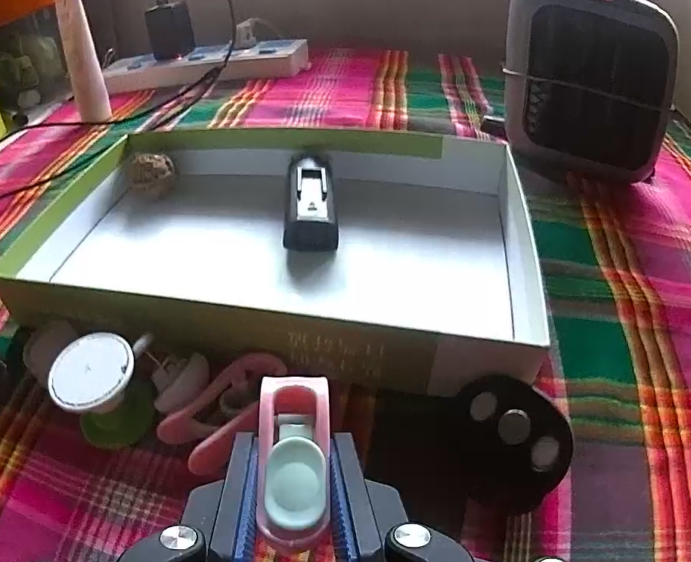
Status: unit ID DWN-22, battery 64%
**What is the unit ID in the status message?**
DWN-22

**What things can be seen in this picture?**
A shallow box, a black device, a small woven ball, pink plastic items, a power strip, cables, a grey and black appliance, gripper jaws

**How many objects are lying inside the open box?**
Two

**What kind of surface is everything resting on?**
A colourful plaid cloth

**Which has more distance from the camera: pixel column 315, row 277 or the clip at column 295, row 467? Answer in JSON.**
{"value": "pixel column 315, row 277"}

